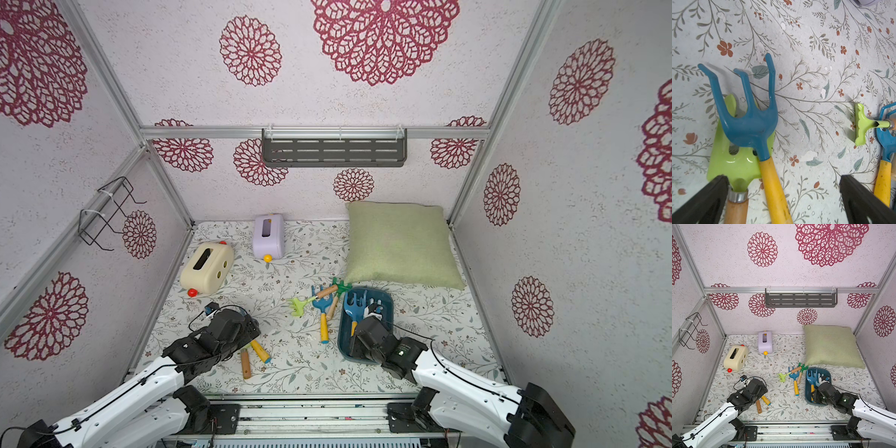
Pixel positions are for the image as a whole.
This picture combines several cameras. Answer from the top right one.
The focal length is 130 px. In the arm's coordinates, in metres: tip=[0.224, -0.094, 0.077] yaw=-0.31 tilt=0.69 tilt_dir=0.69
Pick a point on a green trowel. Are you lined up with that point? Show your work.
Green trowel: pixel (733, 161)
Going straight down, the gripper lands at: (768, 163)
Error right in the picture: about -0.037 m
Error up in the picture: about 0.004 m
Picture right, in the arm's axes = (cos(yaw), sin(yaw)) = (cos(-0.31), sin(-0.31)) = (0.952, -0.305)
Picture up, in the arm's axes = (-sin(yaw), cos(yaw)) = (0.305, 0.952)
Move = error right * picture right + error up * picture up = -0.037 * (0.952, -0.305) + 0.004 * (0.305, 0.952) = (-0.034, 0.015) m
Target = tip + move = (0.224, -0.094) + (-0.034, 0.015) = (0.190, -0.079) m
Distance to move = sqrt((-0.034)^2 + 0.015^2) = 0.037 m
Lined up (within 0.02 m)? 0.037 >= 0.02, so no
